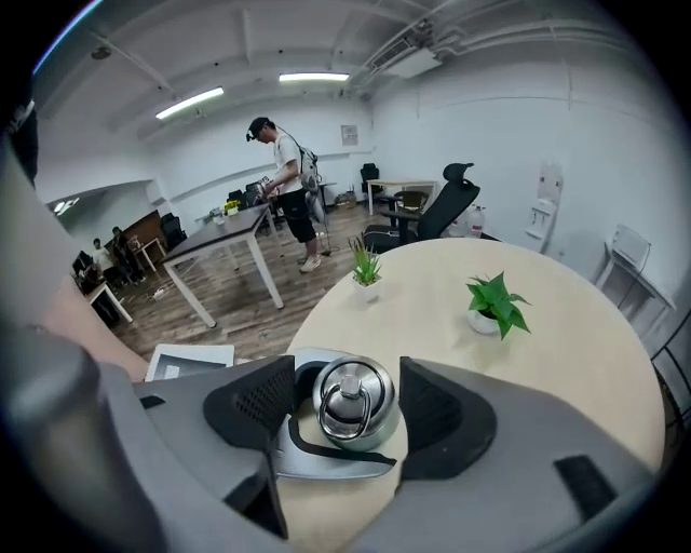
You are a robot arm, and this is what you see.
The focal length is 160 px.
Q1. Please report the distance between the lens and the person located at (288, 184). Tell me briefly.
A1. The person located at (288, 184) has a depth from the camera of 1301 millimeters.

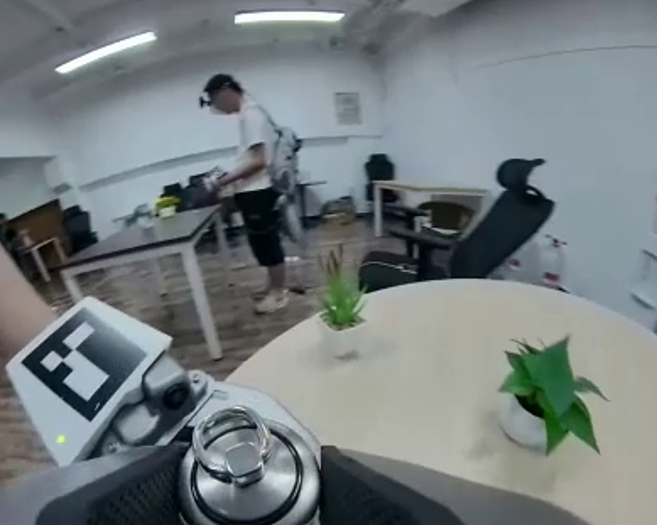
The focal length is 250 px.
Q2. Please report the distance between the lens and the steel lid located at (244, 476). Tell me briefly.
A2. The steel lid located at (244, 476) has a depth from the camera of 72 millimeters.

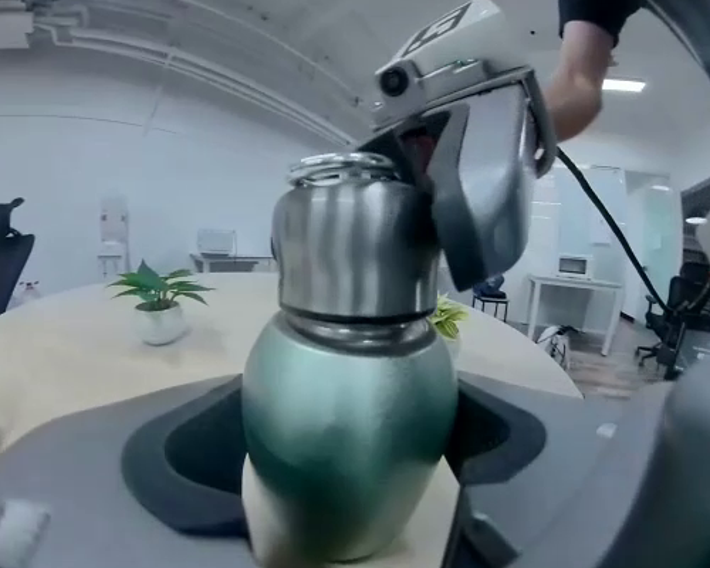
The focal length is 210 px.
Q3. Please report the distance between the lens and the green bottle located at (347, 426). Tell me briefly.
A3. The green bottle located at (347, 426) has a depth from the camera of 63 millimeters.

